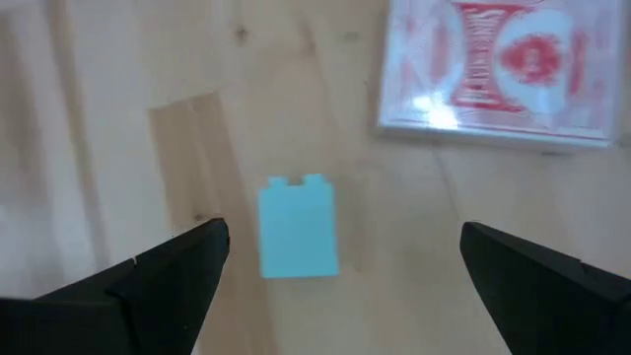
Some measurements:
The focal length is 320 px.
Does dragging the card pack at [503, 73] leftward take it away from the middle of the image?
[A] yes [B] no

[B] no

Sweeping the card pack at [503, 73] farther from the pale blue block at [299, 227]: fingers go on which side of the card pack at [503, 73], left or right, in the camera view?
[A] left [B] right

[A] left

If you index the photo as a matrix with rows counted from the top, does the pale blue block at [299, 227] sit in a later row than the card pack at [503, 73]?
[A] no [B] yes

[B] yes

